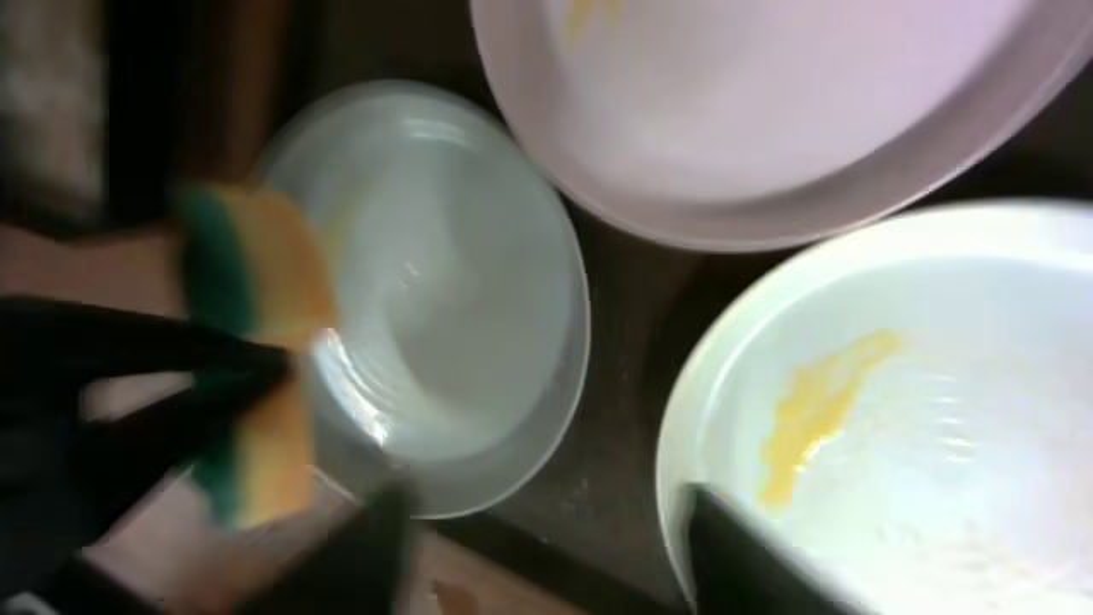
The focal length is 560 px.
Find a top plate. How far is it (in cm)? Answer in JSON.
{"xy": [742, 130], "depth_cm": 19.6}
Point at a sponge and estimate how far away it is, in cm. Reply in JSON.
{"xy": [257, 282], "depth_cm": 18.7}
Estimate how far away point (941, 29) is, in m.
0.166
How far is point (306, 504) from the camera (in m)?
0.219
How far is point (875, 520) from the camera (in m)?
0.194
